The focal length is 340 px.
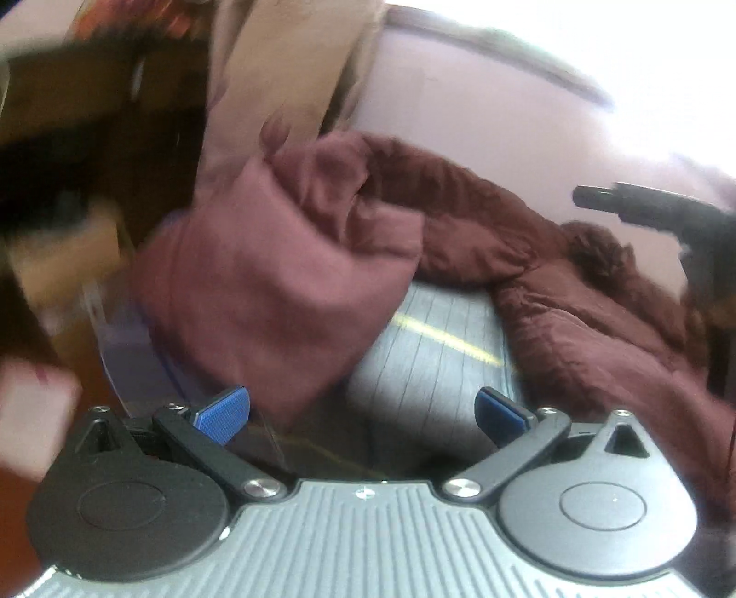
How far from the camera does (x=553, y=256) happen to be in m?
0.398

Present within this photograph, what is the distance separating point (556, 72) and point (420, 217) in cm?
63.9

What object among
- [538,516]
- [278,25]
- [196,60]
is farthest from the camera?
[196,60]

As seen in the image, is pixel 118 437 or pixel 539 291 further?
pixel 539 291

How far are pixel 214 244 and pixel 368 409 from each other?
0.425ft

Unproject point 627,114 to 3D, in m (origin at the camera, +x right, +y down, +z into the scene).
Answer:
(0.610, -0.451, 0.517)

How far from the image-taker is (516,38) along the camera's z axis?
53.7 cm

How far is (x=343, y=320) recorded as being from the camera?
0.189 meters

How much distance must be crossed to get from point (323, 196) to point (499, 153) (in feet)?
1.981

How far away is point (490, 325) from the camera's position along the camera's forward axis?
0.925ft

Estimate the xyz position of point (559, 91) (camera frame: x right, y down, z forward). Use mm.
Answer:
(438, -490, 563)

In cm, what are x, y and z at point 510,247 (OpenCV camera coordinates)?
(16.6, -7.0, 36.1)

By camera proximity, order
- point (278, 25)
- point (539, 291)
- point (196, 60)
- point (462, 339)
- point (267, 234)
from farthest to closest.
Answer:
point (196, 60) > point (278, 25) > point (539, 291) > point (462, 339) > point (267, 234)

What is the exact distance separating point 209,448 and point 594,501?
8.6cm

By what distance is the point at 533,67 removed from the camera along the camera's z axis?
0.558 m

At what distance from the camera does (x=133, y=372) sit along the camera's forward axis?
29.6cm

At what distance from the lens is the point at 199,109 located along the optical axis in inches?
24.78

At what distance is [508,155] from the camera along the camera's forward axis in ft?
2.224

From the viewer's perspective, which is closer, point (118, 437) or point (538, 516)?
point (538, 516)

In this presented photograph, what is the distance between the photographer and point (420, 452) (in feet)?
0.620

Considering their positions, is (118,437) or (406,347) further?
(406,347)

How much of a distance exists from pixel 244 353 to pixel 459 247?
0.231 meters

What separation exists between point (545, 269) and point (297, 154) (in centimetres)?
28.8
